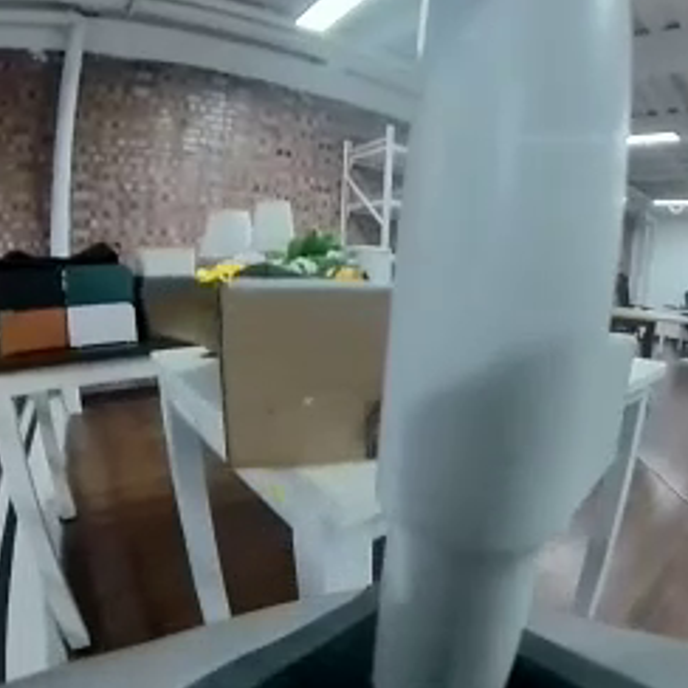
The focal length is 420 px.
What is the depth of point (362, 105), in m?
2.97
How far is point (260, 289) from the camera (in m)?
0.26
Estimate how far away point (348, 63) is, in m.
2.64
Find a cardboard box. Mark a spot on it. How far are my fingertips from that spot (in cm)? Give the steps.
Where the fingertips would meet: at (431, 591), depth ≈ 11.0 cm
Cardboard box: at (300, 348), depth ≈ 28.3 cm
Ahead = object depth - fingertip depth = 28.3 - 11.0 = 17.3 cm
Right of the fingertips ≈ -7.8 cm
Down from the fingertips ≈ -8.6 cm
Distance = √(ahead² + right² + down²) = √(17.3² + (-7.8)² + (-8.6)²) = 20.8 cm
